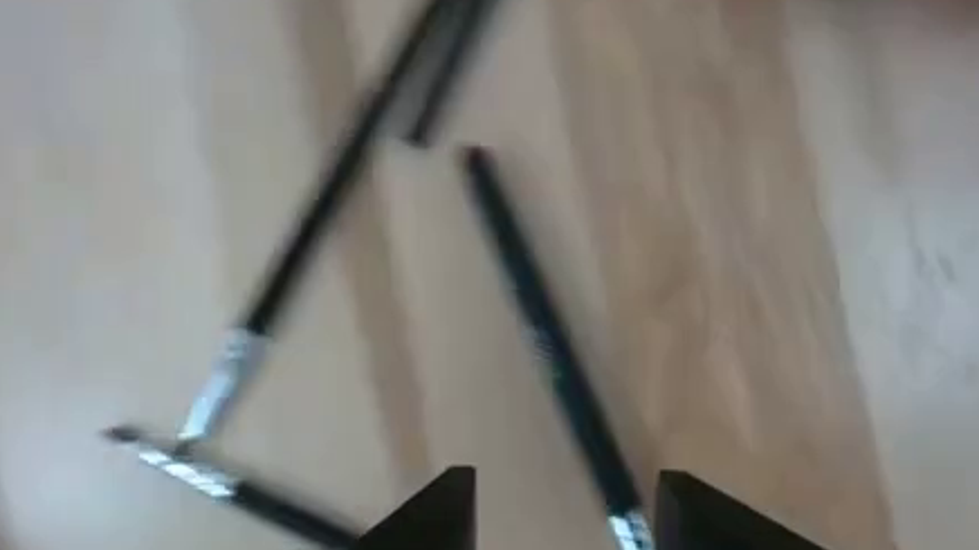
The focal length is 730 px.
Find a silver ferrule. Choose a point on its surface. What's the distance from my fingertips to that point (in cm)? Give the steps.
Where the fingertips would meet: at (568, 497), depth: about 10.9 cm
Silver ferrule: at (241, 358), depth: about 17.3 cm
Forward = object depth - fingertip depth = 17.3 - 10.9 = 6.4 cm
Right of the fingertips: about -7.1 cm
Down from the fingertips: about -2.2 cm
Straight-line distance = sqrt(forward^2 + right^2 + down^2) = sqrt(6.4^2 + (-7.1)^2 + (-2.2)^2) = 9.8 cm
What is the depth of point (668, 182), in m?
0.150
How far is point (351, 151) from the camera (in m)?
0.165
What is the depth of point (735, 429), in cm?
14.7
